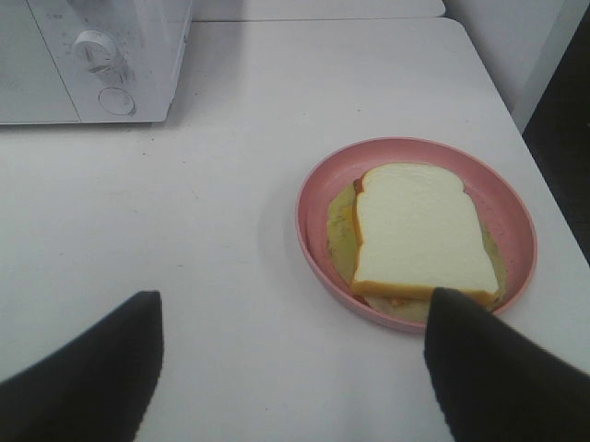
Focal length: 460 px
**How far is the round pink plate at (415,143) from where the picture was taken, in centimetres?**
Its depth is about 47.0 centimetres.

**distance camera the sandwich at (418,231)
I need it in centimetres.**
The depth is 37.2 centimetres.

**ok so point (398,226) and point (72,192), which one is further away from the camera in this shot**
Probably point (72,192).

**Between the round pink plate at (415,143) and the sandwich at (418,231), how far is it, in centimetres?**
About 13.1 centimetres.

